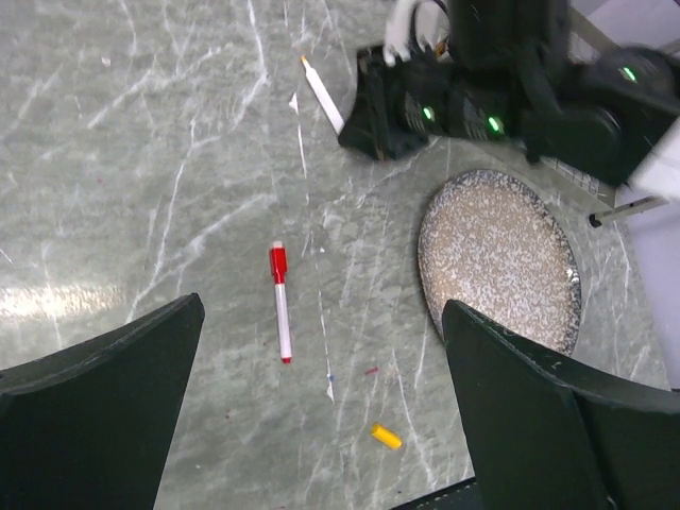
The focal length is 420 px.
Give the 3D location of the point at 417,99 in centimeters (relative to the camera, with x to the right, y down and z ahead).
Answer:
(6.3, -12.8, 33.4)

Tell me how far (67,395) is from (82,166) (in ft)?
1.051

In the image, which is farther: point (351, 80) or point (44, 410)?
point (351, 80)

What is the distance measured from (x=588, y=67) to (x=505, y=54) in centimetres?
5.0

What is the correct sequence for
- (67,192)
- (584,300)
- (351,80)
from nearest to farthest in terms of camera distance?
(67,192) → (351,80) → (584,300)

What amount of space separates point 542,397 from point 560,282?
21.97 inches

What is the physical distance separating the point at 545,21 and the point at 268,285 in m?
0.289

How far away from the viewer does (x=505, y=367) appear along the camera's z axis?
9.3cm

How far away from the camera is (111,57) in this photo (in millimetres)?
366

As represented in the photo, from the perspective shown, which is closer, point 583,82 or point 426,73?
point 583,82

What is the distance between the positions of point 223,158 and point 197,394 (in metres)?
0.213

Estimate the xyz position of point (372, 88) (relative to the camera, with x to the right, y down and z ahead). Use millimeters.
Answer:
(29, -144, 354)

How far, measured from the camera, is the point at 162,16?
39.7 centimetres

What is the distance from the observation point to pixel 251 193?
0.399 meters

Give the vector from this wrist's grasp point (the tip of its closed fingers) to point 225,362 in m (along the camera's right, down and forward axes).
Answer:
(-0.090, 0.072, 0.205)

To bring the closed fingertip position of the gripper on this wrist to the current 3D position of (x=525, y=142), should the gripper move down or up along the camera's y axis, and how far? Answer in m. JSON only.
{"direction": "up", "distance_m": 0.096}

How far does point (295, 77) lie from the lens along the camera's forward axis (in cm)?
45.4

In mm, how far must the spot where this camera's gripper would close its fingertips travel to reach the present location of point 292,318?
248

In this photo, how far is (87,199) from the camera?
33.3 cm

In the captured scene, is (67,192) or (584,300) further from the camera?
(584,300)

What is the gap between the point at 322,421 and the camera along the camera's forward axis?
15.06 inches

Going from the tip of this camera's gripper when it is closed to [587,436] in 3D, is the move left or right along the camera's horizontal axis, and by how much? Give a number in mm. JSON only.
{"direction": "right", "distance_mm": 44}

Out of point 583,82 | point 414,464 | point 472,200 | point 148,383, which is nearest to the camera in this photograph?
point 148,383

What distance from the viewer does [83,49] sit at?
35.6 cm

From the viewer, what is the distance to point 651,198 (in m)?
0.579

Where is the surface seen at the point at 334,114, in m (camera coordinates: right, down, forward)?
(-0.005, -0.160, 0.463)

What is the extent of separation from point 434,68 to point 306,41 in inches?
8.13
